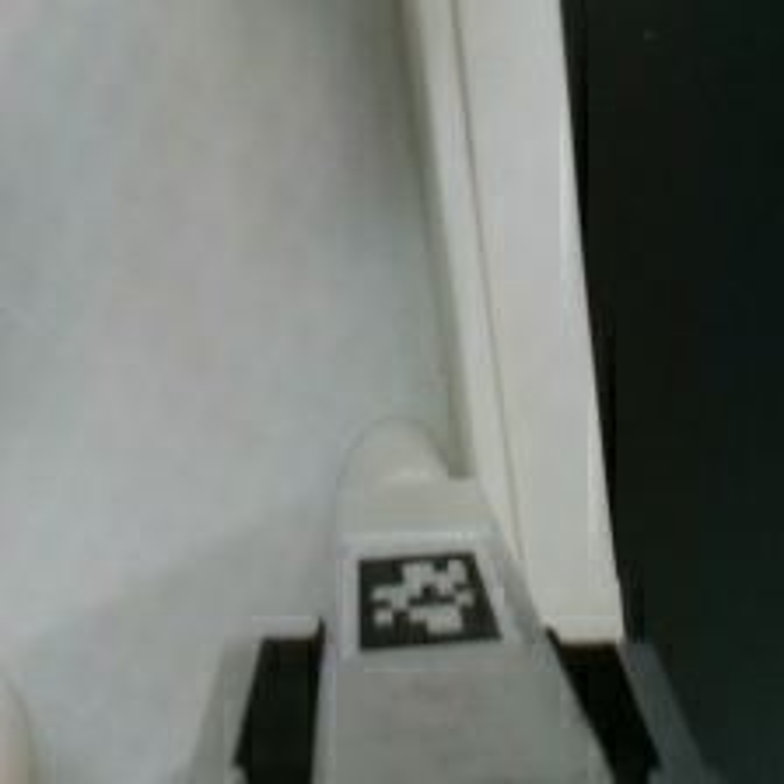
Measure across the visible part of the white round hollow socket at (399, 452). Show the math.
Physical size ≈ 2.3 cm
Edges: (352, 457), (439, 449)
Apparent size = √((439 - 352)² + (457 - 449)²) = 87 px
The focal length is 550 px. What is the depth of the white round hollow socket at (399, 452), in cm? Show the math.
Depth = focal length · physical size / apparent size = 550 · 2.3 / 87 = 14.5 cm
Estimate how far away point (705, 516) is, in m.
0.161
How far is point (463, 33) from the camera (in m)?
0.111
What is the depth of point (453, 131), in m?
0.113
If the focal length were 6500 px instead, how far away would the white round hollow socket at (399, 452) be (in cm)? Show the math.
Depth = focal length · physical size / apparent size = 6500 · 2.3 / 87 = 171.8 cm
